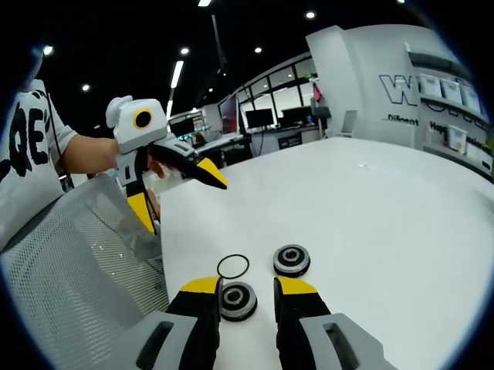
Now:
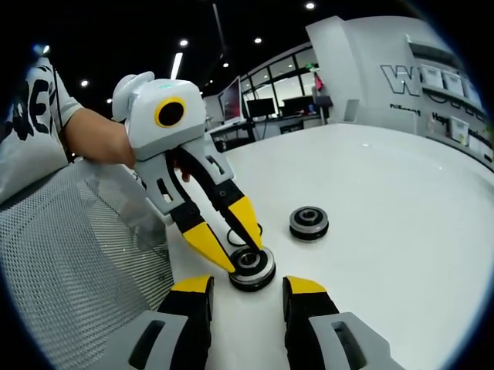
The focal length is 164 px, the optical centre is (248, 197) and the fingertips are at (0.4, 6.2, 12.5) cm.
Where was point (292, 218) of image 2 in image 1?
[276, 257]
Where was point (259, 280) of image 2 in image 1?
[243, 314]
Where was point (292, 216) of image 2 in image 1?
[276, 255]
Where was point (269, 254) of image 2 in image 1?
[251, 292]
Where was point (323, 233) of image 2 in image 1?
[305, 270]
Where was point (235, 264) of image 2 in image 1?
[222, 299]
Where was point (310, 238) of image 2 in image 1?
[293, 276]
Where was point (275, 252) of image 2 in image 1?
[257, 287]
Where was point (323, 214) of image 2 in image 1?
[304, 253]
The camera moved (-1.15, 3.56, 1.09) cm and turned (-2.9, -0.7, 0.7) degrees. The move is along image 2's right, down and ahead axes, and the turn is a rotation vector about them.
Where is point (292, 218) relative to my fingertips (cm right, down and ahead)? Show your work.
In image 1: (276, 257)
Lens distortion: too large to triangulate
Depth by eye ≈ 16.7 cm
Right of the camera ≈ 4.7 cm
Down from the camera ≈ 2.3 cm
From the fingertips = (right, down, depth) - fingertips = (4.7, 2.3, 16.7) - (0.4, 6.2, 12.5) = (4.3, -3.9, 4.2) cm
Would the fingertips close on that exact spot? no
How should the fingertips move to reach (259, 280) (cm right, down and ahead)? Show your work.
In image 1: (243, 314)
Lens distortion: too large to triangulate
Depth by eye ≈ 11.6 cm
Right of the camera ≈ 0.9 cm
Down from the camera ≈ 6.5 cm
From the fingertips = (right, down, depth) - fingertips = (0.9, 6.5, 11.6) - (0.4, 6.2, 12.5) = (0.5, 0.3, -0.9) cm
Would the fingertips close on that exact spot? yes
